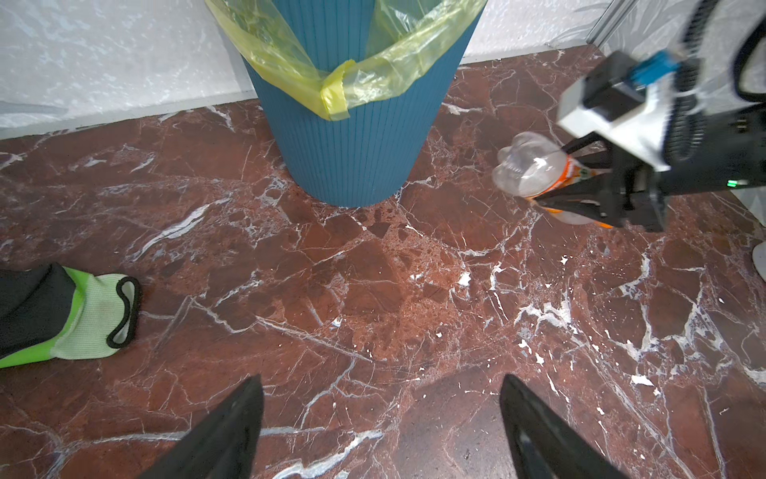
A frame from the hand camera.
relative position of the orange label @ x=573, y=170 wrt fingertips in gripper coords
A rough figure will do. right by 208mm, up by 21mm, forward by 221mm
